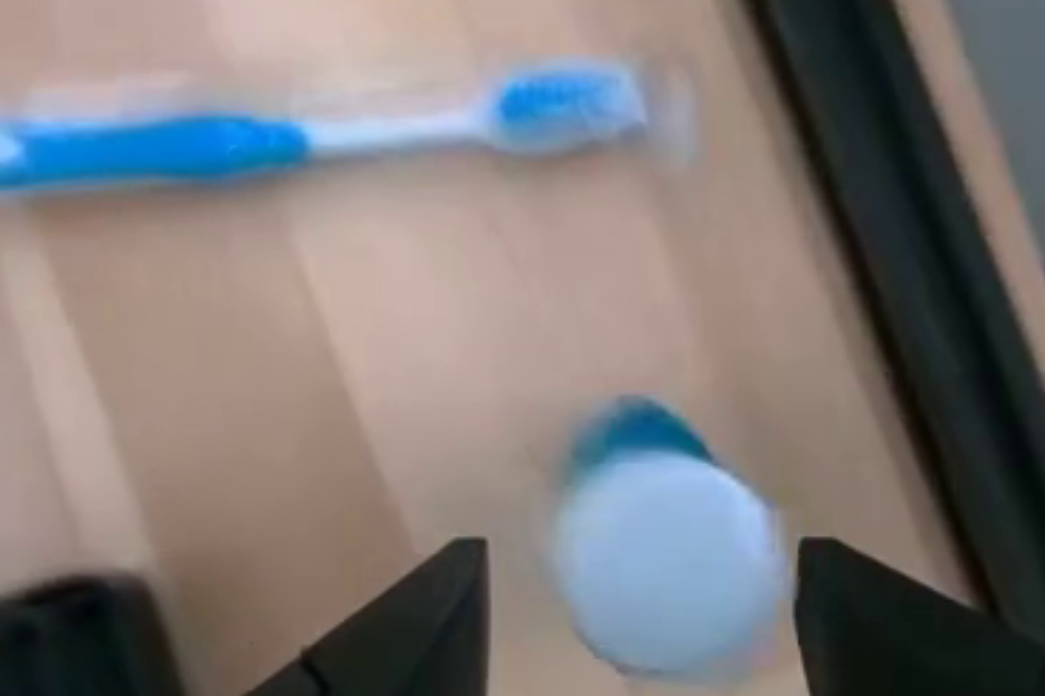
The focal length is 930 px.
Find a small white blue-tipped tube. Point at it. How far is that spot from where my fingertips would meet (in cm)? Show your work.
Where the fingertips would meet: pixel (655, 578), depth ≈ 10.9 cm
Small white blue-tipped tube: pixel (663, 549), depth ≈ 9.3 cm
Forward = object depth - fingertip depth = 9.3 - 10.9 = -1.6 cm
Right of the fingertips ≈ -0.1 cm
Down from the fingertips ≈ -0.6 cm
Total distance = sqrt(forward^2 + right^2 + down^2) = sqrt((-1.6)^2 + (-0.1)^2 + (-0.6)^2) = 1.7 cm
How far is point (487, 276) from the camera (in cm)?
18.2
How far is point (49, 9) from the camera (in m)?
0.18
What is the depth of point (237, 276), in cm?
18.2
